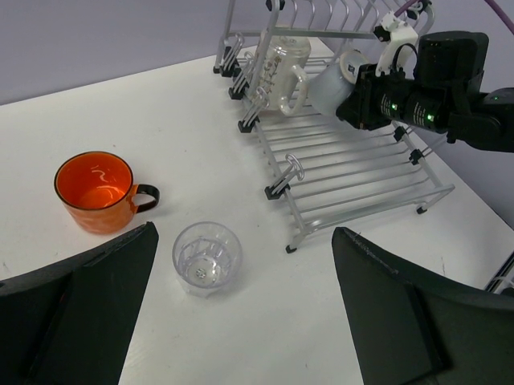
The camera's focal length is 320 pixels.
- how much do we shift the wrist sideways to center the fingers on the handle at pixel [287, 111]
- 0.058 m right.
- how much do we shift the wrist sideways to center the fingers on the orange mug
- 0.229 m left.
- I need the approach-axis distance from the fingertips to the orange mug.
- 0.210 m.
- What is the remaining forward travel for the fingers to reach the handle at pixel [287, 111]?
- 0.387 m.
